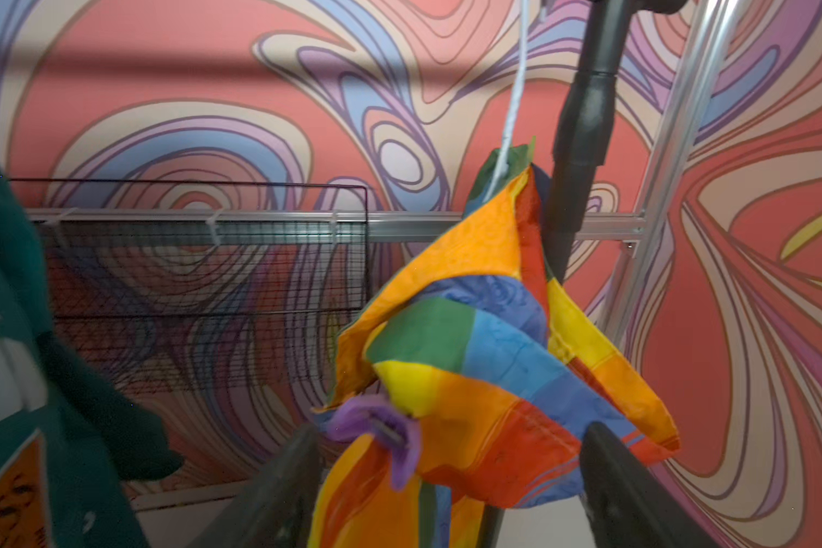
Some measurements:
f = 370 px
Prompt: How much reach is still needed along the approach axis to get level with the teal jacket in millimetres? Roughly is fine.
Response: Approx. 74 millimetres.

Prompt: quick check: the teal jacket left or right of the tool tip
Response: The answer is left.

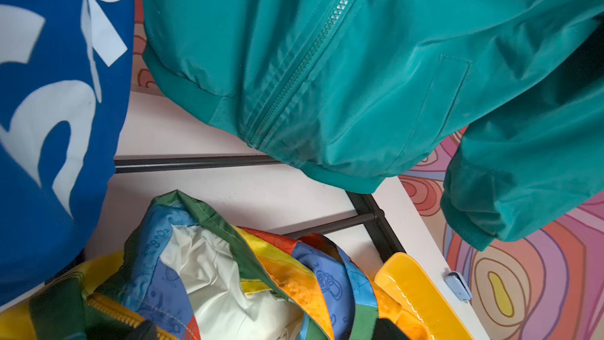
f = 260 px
Prompt: How much reach is still needed along the approach axis to get level with the rainbow jacket at 261,306 in millimetres? Roughly is fine.
Response: Approx. 129 millimetres.

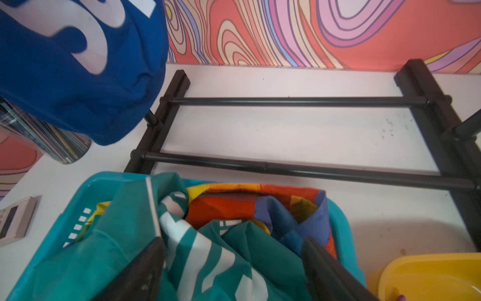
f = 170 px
Prompt: How much reach is still needed along the approach axis to get level with the blue jacket in millimetres? Roughly is fine.
Response: Approx. 181 millimetres.

